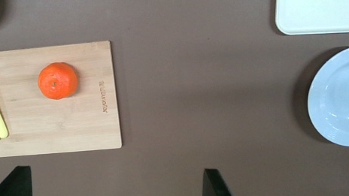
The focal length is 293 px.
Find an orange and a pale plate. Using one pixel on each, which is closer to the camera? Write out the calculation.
Orange: at (58, 80), depth ≈ 56.2 cm
Pale plate: at (348, 95), depth ≈ 62.1 cm
Compare the depths: 56.2 < 62.1
Closer to the camera: orange
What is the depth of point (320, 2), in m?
0.590
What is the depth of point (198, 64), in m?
0.621
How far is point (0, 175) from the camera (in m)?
0.680
